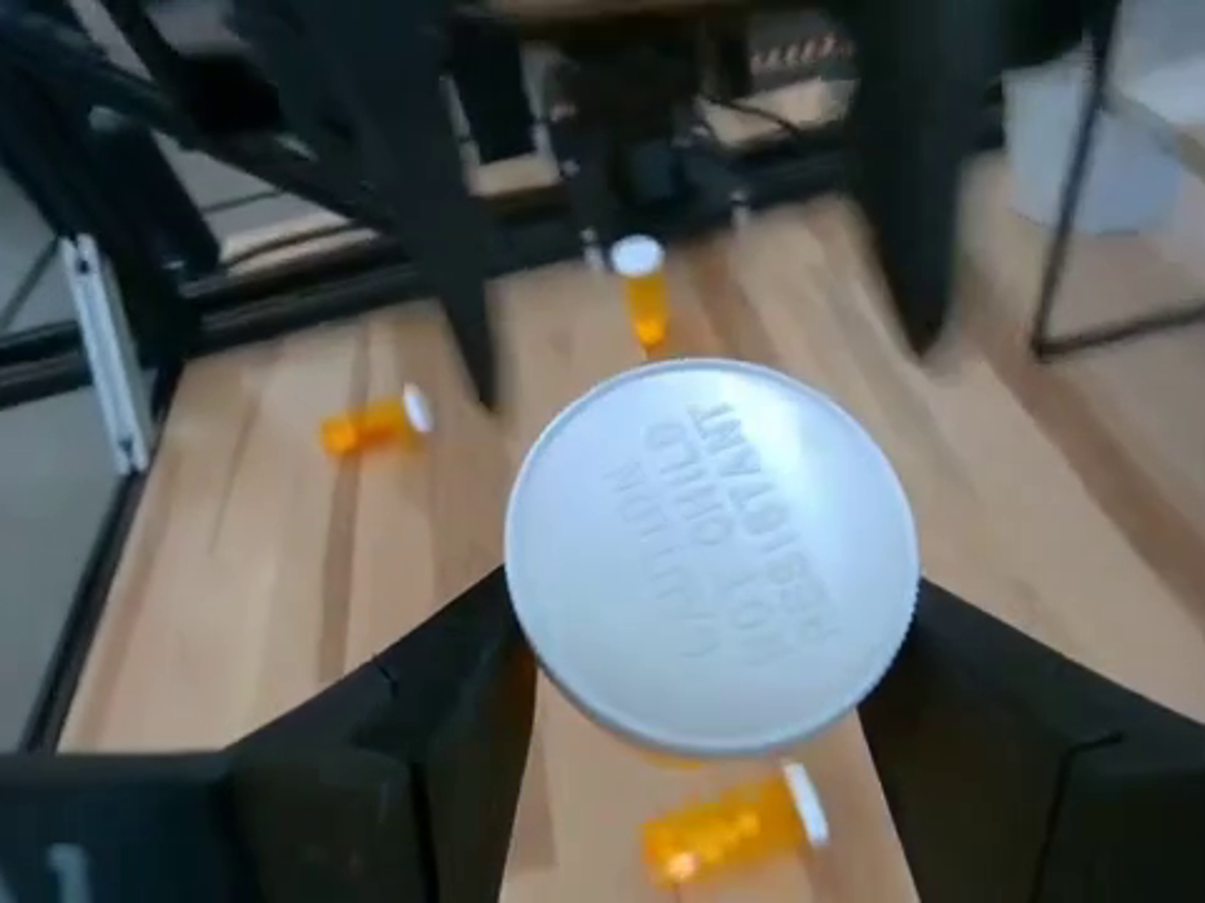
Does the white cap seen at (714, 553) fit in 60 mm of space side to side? Yes.
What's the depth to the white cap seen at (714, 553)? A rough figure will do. Roughly 9 cm from the viewpoint.
